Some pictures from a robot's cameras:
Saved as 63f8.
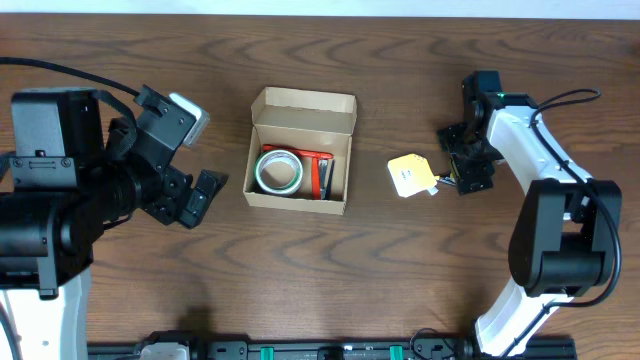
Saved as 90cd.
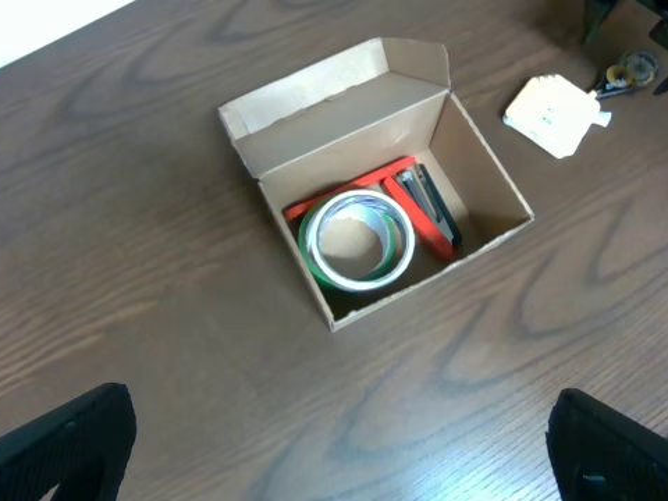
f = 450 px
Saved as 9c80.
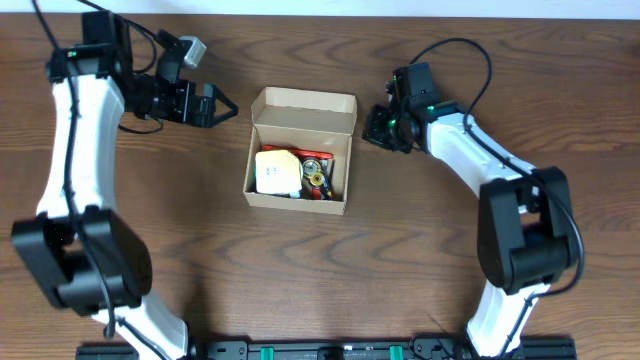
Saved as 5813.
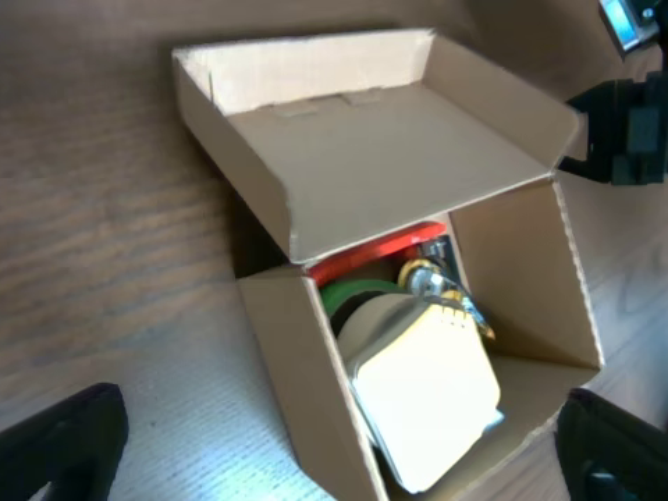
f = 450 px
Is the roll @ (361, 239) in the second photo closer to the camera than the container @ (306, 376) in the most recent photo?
Nope.
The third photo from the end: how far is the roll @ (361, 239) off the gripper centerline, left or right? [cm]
Right 2.4 cm.
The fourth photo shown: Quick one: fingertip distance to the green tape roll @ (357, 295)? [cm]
16.6 cm.
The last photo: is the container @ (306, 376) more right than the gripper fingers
Nope.
